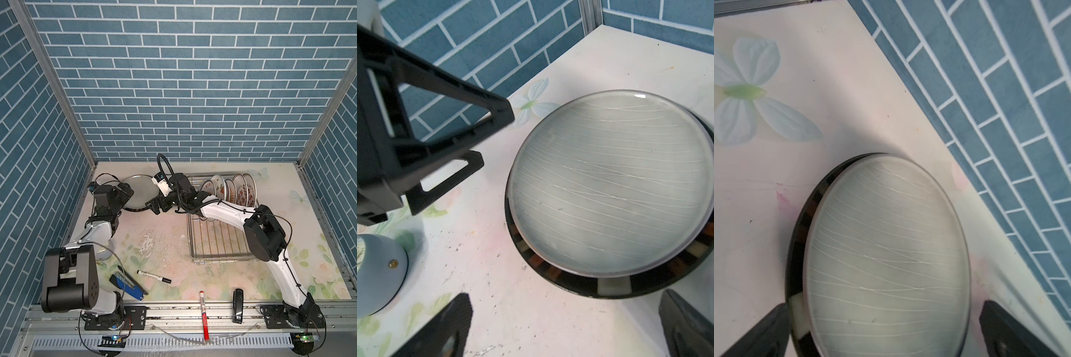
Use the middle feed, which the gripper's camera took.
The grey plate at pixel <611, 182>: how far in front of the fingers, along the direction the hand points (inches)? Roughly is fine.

approx. 5 in

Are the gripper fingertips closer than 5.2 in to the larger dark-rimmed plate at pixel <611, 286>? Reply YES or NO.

YES

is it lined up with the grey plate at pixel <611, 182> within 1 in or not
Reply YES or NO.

NO

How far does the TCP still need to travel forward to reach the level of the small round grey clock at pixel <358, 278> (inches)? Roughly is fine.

approx. 4 in

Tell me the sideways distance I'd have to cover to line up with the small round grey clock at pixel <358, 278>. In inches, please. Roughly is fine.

left: 8 in

